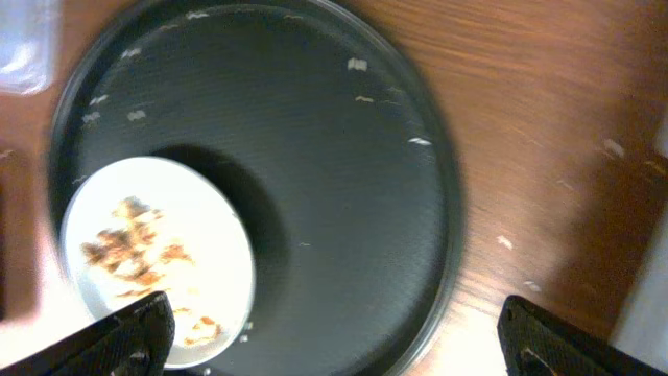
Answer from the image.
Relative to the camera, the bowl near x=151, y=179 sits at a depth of 0.291 meters.
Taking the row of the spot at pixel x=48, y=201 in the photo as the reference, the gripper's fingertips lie below it.
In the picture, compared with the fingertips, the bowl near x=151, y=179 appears higher.
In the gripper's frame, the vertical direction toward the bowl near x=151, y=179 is down.
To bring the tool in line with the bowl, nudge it left.
